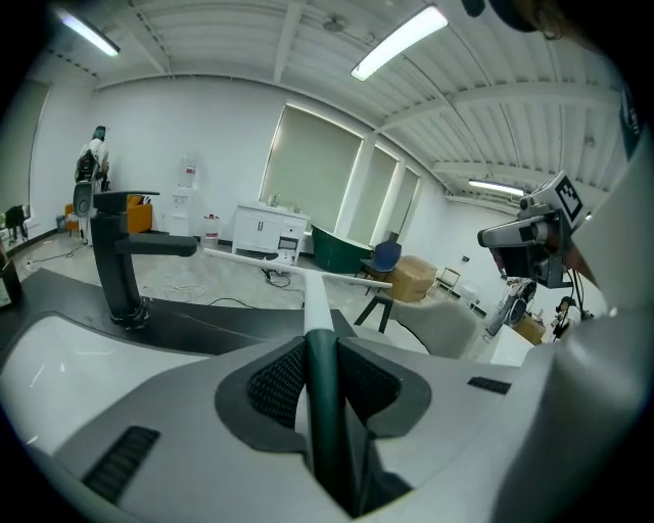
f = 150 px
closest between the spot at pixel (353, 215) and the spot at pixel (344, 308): spot at pixel (344, 308)
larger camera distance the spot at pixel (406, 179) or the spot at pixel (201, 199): spot at pixel (406, 179)
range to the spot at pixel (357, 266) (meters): 2.88
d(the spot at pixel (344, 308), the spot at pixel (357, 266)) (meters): 1.25
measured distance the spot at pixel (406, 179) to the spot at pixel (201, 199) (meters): 4.38
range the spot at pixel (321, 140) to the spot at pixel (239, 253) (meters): 2.46
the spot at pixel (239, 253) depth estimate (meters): 2.24
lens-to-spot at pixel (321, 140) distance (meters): 2.40
